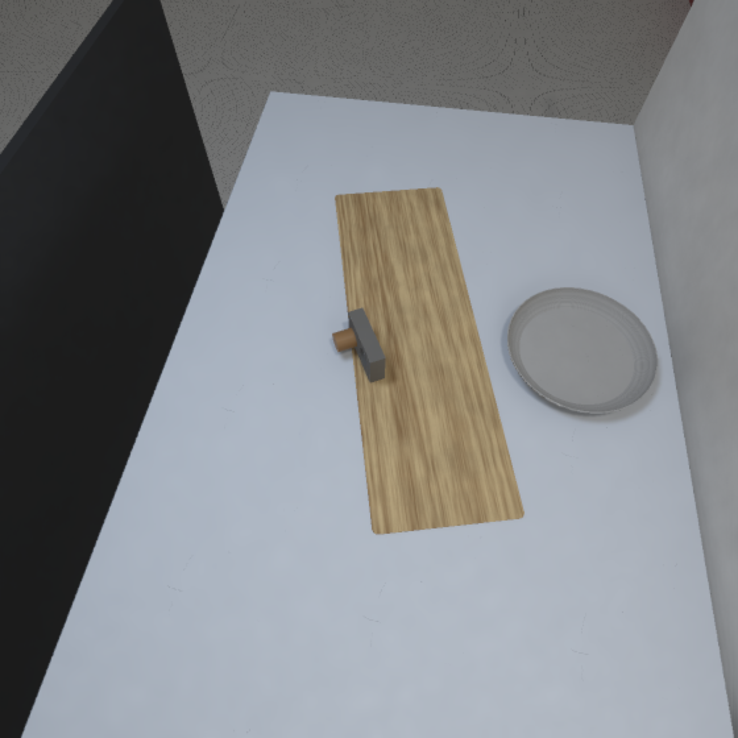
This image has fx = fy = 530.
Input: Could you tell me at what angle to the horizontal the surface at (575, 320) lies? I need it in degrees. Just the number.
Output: 0
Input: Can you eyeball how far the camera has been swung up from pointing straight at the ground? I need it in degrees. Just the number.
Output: 30
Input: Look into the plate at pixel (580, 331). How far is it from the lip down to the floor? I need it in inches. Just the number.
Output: 1.0
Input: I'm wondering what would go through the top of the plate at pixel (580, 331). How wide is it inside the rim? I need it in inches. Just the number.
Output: 9.1
